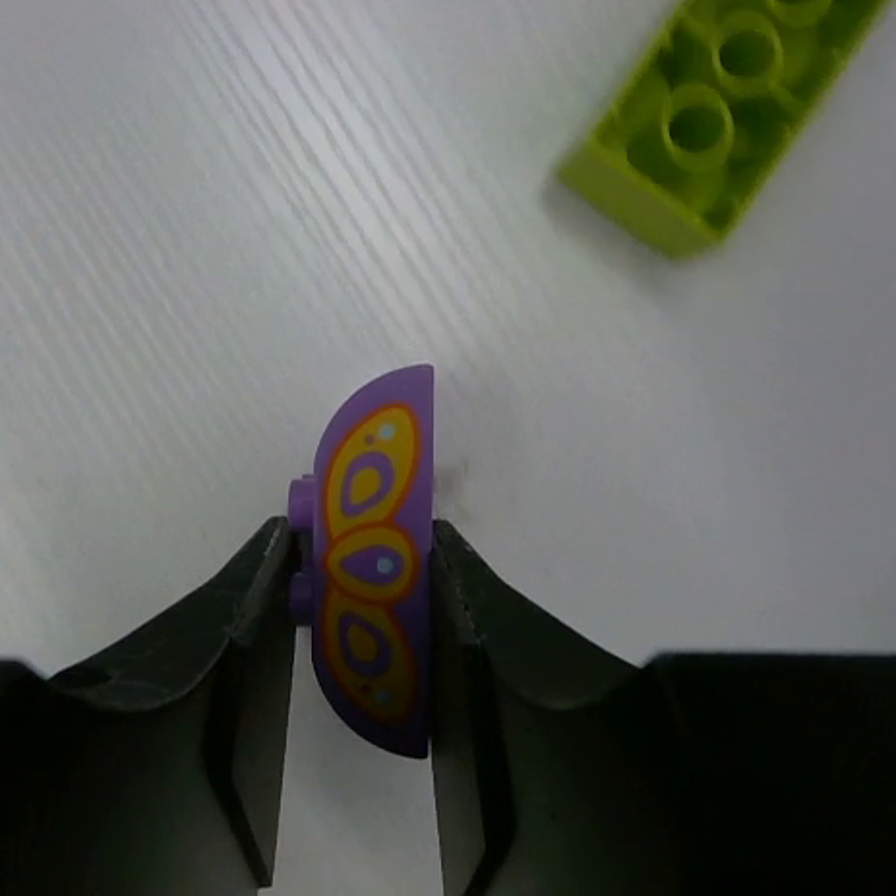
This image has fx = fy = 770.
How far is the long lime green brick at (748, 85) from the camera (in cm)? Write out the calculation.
Physical size ≈ 3.0 cm
Opposite edges: (666, 25), (802, 125)
Size in pixels = √((802 - 666)² + (125 - 25)²) = 169 px
Distance = focal length × physical size / size in pixels = 770 × 3.0 / 169 = 13.7 cm
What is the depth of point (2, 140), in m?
0.147
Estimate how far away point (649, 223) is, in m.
0.148
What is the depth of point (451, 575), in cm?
11.0
